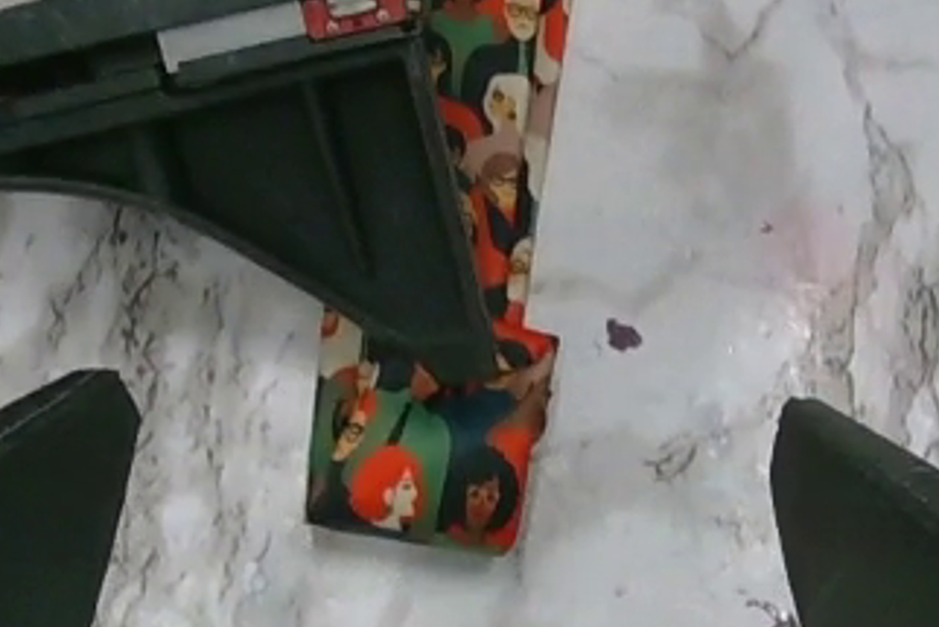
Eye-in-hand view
Given the gripper's current pointing direction, how far ahead of the fingertips is the printed fabric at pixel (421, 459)?
2 in.
